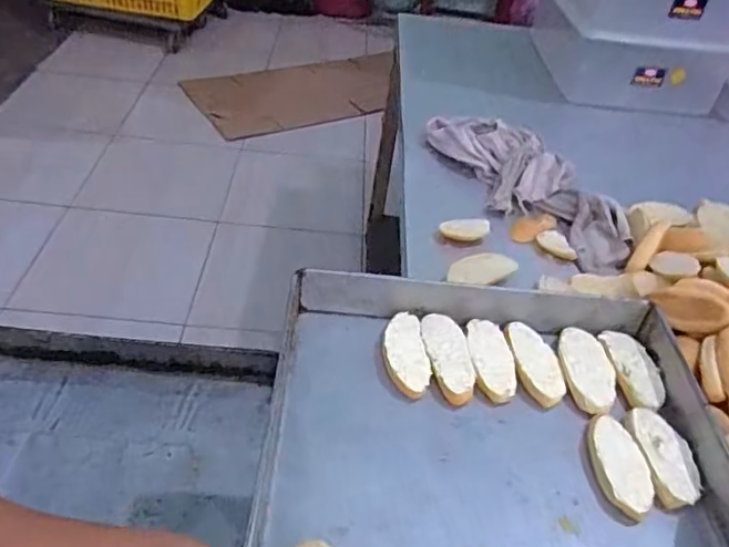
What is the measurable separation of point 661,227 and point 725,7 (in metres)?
0.483

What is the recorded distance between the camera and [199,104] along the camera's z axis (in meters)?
2.231

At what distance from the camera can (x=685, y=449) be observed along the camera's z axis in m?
0.539

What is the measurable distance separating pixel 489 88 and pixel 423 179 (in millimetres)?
379

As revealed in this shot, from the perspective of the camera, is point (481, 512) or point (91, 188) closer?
point (481, 512)

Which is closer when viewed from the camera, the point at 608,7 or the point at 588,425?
the point at 588,425

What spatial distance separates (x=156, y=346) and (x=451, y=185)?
0.477 m

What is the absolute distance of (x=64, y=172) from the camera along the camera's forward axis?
1804 millimetres

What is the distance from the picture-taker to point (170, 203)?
5.828 feet

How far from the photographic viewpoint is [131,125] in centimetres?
204.4

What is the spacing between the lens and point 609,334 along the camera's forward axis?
2.071ft

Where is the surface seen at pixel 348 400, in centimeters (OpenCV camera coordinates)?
(-1.4, 11.1, 55.3)

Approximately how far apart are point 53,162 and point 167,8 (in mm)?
1013

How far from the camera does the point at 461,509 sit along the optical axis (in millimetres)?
493

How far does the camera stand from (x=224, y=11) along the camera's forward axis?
2659mm

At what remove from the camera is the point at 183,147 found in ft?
6.497

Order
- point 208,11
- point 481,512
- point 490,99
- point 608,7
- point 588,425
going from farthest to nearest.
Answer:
point 208,11
point 490,99
point 608,7
point 588,425
point 481,512

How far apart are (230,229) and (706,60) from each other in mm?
1182

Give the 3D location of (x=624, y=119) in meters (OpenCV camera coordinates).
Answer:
(0.452, -0.269, 1.103)

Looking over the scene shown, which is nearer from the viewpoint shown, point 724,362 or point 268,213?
point 724,362

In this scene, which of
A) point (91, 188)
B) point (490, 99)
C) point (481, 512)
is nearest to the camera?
point (481, 512)

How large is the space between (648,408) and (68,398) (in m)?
0.747

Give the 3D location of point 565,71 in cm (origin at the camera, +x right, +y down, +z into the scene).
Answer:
(34.1, -34.3, 107.4)
